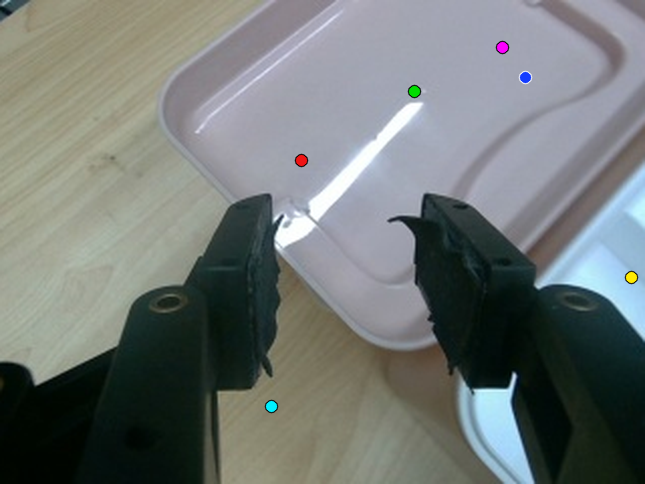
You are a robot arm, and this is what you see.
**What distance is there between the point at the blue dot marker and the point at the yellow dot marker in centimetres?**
10.7

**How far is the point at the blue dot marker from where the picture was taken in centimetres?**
21.8

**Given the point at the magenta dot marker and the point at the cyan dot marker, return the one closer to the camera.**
point at the magenta dot marker

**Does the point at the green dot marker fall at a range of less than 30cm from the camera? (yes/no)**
Yes

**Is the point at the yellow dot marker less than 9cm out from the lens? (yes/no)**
No

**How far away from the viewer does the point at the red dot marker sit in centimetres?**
20.8

